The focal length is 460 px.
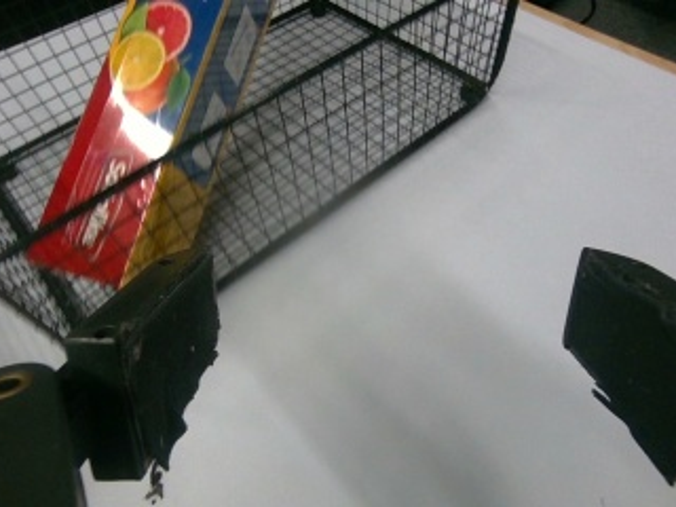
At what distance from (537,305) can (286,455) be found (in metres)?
0.153

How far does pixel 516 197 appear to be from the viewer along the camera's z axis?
0.291m

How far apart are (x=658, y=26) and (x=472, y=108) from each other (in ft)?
5.064

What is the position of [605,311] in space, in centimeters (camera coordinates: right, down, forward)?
(4.8, 1.0, 8.1)

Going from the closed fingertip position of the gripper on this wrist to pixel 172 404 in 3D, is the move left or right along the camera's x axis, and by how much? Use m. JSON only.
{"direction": "left", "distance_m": 0.038}

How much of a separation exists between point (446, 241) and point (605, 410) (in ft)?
0.392

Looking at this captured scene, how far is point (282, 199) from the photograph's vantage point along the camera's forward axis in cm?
30.3

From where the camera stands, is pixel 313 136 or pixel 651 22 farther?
pixel 651 22

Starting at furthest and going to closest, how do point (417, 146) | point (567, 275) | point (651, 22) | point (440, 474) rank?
point (651, 22), point (417, 146), point (567, 275), point (440, 474)

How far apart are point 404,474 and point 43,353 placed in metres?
0.201

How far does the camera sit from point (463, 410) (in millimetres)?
221

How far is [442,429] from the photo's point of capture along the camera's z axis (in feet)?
0.712

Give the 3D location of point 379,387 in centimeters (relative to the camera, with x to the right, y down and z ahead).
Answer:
(2.1, 6.7, 23.1)

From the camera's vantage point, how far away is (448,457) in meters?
0.210

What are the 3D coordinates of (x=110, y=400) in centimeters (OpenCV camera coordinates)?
(-3.2, 2.1, 6.4)

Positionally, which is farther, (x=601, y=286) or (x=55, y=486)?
(x=601, y=286)

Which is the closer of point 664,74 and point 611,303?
point 611,303

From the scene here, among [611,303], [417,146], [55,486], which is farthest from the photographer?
[417,146]

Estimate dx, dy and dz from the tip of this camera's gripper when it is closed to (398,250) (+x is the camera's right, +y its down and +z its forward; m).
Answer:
(0.025, -0.008, 0.163)

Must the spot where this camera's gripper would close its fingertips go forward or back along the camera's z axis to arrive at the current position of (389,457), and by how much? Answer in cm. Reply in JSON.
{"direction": "forward", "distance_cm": 10.0}

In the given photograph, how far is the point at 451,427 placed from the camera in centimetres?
21.7

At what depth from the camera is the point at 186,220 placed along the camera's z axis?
23.8 cm

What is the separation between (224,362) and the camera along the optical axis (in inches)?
9.58

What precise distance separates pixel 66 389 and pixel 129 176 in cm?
12.8

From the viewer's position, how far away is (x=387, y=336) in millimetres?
245

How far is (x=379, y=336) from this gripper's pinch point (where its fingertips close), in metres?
0.139

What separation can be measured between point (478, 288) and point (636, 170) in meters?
0.144
